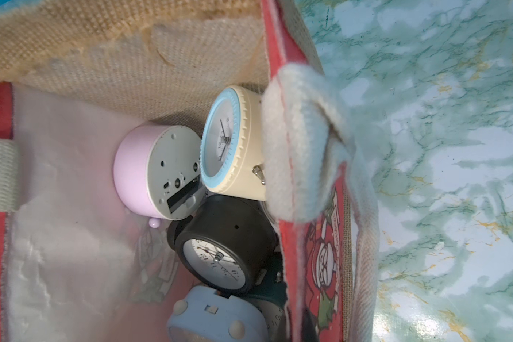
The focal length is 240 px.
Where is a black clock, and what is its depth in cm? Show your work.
Pixel: (222, 241)
Opposite edges: (201, 206), (255, 281)
Span in pixels = √((255 - 201)² + (281 - 206)²) = 92 px
Real span ≈ 8.3 cm
Distance from the camera = focal length × real span / span in pixels = 240 × 8.3 / 92 = 21.7 cm
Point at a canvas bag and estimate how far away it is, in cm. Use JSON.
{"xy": [139, 43], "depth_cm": 11.1}
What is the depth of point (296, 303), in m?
0.076
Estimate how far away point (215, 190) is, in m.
0.188
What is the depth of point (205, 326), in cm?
22.0
